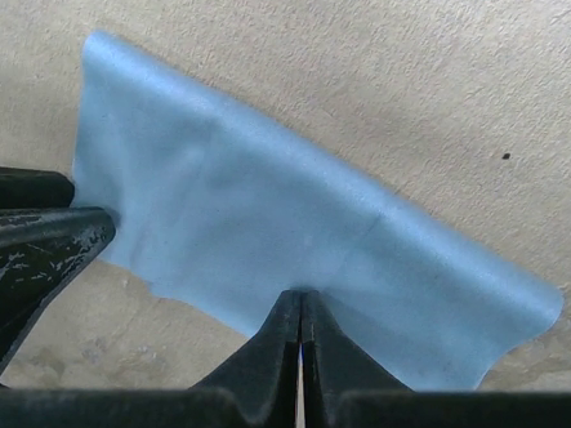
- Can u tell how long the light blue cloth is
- roughly 13.8 centimetres
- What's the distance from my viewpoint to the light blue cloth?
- roughly 14.5 centimetres
